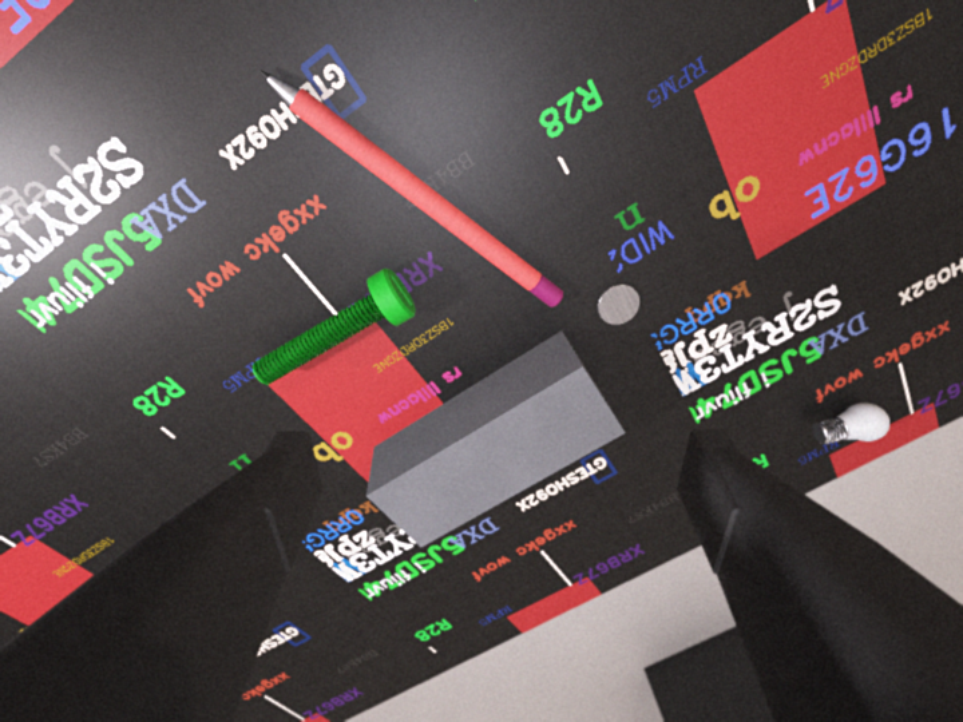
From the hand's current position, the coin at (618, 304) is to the right.
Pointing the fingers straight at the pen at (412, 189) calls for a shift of 3 cm to the left and 3 cm up.
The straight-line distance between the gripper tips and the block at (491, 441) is 10 cm.
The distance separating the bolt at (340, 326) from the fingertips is 12 cm.
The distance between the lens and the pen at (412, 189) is 19 cm.
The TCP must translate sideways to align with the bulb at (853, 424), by 19 cm to the right.
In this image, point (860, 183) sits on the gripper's right.
